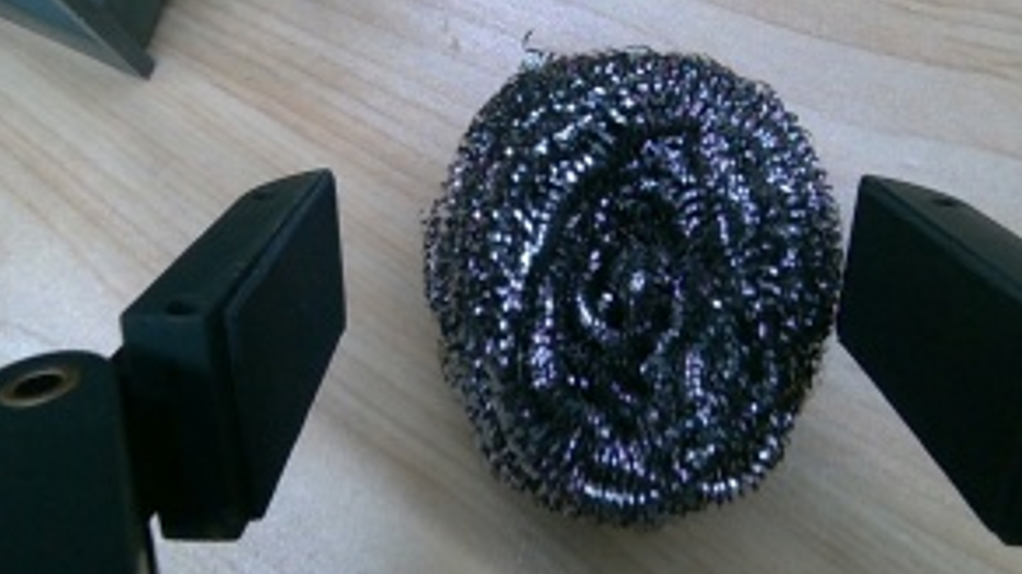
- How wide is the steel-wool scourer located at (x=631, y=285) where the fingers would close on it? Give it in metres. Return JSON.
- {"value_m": 0.048}
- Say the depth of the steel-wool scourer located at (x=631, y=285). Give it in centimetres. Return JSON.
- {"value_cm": 10.2}
